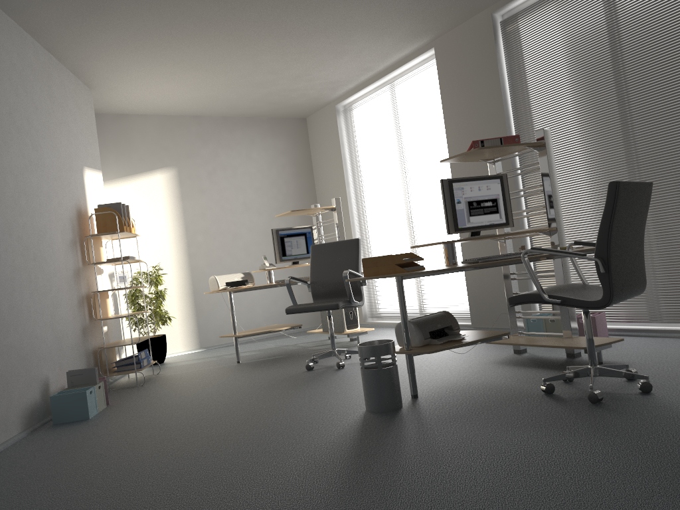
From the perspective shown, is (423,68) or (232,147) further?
(232,147)

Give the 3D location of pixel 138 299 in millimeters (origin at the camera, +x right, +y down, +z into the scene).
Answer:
(-2227, 488, 6507)

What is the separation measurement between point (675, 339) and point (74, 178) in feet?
16.7

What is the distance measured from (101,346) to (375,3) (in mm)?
3822

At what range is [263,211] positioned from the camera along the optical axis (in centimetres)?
798

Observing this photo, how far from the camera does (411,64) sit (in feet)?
21.3

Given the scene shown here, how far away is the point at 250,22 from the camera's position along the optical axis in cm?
504

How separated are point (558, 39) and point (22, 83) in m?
4.28

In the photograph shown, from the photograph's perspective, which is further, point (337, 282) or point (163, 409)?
point (337, 282)

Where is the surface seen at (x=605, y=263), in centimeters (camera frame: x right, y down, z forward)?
(126, 4, 279)

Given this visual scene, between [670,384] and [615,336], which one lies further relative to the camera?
[615,336]

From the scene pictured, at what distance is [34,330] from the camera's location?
4163 millimetres

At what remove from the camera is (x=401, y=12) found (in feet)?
17.3

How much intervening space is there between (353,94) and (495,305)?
329 centimetres

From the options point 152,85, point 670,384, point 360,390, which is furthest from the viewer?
point 152,85

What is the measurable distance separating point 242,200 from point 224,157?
62 centimetres

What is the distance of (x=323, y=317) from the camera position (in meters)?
6.36

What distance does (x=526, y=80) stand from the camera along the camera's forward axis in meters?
5.20

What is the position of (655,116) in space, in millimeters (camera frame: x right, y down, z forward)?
(2285, -1002, 4261)

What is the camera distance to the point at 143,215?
7157mm

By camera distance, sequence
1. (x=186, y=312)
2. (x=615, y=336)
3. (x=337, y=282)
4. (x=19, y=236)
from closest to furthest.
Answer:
(x=19, y=236) < (x=615, y=336) < (x=337, y=282) < (x=186, y=312)

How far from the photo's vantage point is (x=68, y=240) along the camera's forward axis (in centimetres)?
502

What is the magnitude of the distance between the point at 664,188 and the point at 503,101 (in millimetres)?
1667
